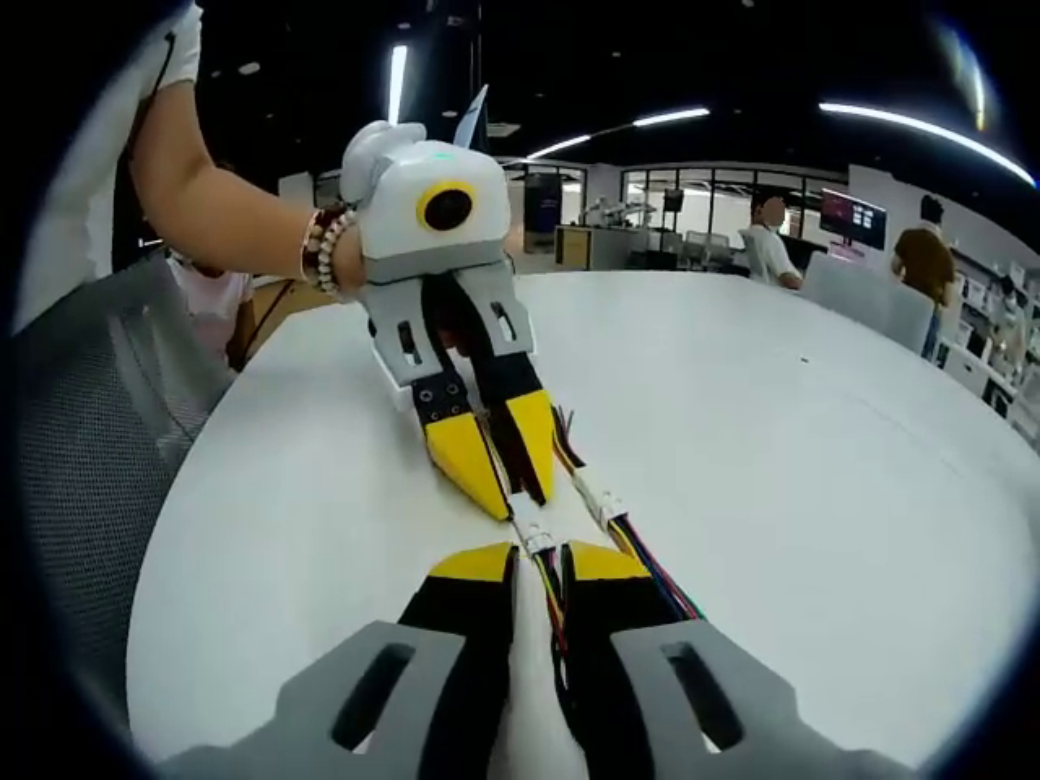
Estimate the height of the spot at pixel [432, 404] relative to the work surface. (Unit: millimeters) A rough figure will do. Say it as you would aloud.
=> forty-two millimetres
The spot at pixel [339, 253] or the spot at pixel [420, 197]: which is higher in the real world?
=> the spot at pixel [420, 197]
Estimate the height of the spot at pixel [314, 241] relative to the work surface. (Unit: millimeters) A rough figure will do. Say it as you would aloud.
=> one hundred fifteen millimetres
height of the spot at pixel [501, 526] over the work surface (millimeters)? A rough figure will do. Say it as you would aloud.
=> zero millimetres
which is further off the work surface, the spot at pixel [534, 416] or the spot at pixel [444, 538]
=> the spot at pixel [534, 416]
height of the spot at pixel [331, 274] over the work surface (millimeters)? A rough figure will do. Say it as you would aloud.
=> ninety-one millimetres
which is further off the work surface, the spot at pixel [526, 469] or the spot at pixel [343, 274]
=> the spot at pixel [343, 274]
